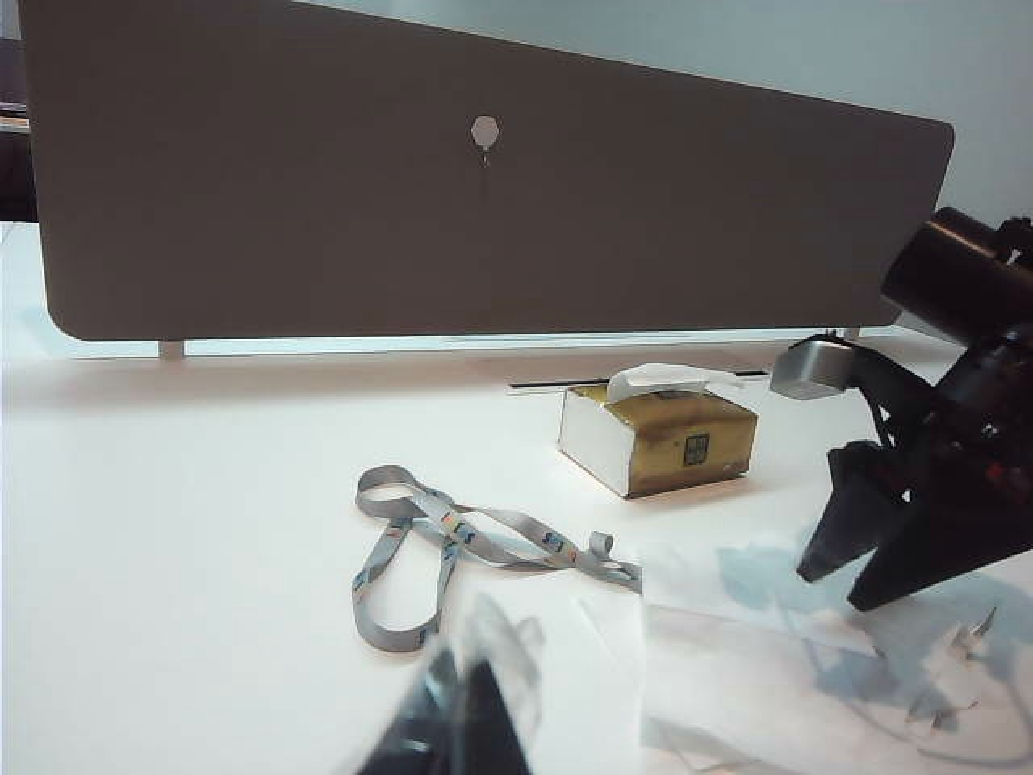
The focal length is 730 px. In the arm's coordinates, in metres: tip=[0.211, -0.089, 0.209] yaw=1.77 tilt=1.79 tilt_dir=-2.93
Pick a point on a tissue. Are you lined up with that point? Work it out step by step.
Tissue: at (727, 590)
Going straight down, the gripper lands: below the picture
Error right in the picture ~ 0.145 m
Error up in the picture ~ 0.330 m
Picture right, in the arm's axes = (cos(yaw), sin(yaw)) = (cos(1.77), sin(1.77)) = (-0.198, 0.980)
Picture up, in the arm's axes = (-sin(yaw), cos(yaw)) = (-0.980, -0.198)
Move = error right * picture right + error up * picture up = 0.145 * (-0.198, 0.980) + 0.330 * (-0.980, -0.198) = (-0.352, 0.077) m
Goal = tip + move = (0.211, -0.089) + (-0.352, 0.077) = (-0.141, -0.012) m
Length of the move = sqrt((-0.352)**2 + 0.077**2) = 0.360 m
Lined up (within 0.02 m)? 0.360 >= 0.02, so no
